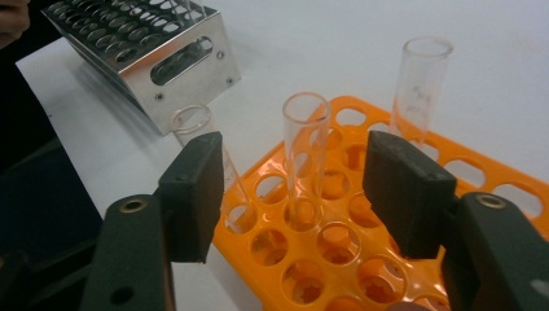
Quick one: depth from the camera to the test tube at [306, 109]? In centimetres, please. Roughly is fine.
Estimated at 9 centimetres.
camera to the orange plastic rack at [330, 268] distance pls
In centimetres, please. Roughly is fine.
Roughly 12 centimetres from the viewpoint.
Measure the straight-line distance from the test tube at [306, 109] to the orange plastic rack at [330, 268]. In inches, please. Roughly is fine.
I'd say 3 inches.
